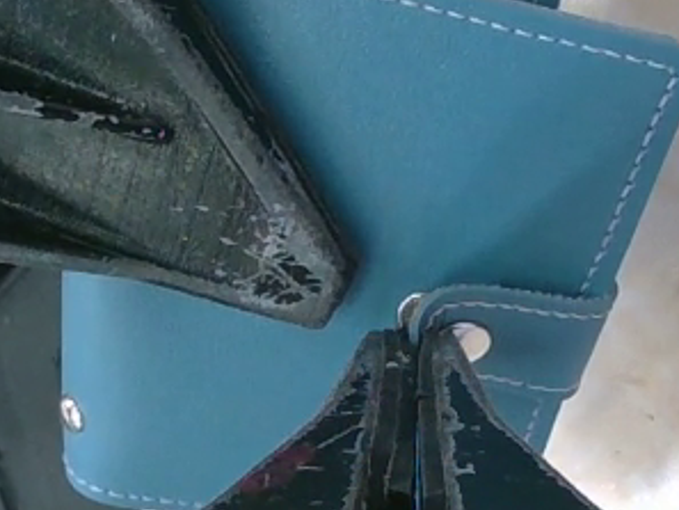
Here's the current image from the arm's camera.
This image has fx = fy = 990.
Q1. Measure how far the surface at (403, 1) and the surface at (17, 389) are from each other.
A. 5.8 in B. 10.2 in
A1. B

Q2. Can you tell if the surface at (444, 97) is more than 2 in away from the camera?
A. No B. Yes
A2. B

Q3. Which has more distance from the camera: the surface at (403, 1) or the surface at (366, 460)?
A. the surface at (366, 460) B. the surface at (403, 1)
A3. B

